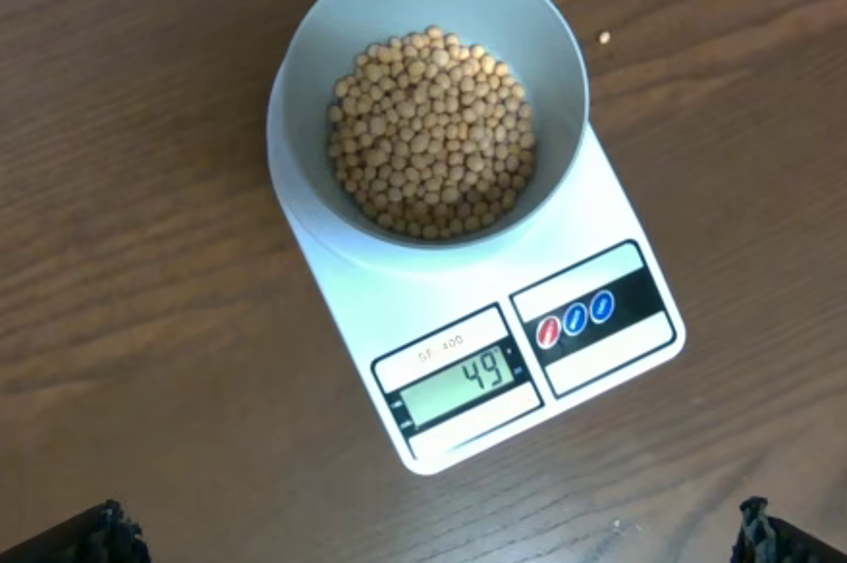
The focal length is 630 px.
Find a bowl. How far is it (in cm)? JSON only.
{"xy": [500, 14], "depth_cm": 26.3}
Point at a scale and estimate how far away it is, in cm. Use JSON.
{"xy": [496, 326], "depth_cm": 29.8}
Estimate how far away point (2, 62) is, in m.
0.323
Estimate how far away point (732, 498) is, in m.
0.316
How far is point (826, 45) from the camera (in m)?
0.333
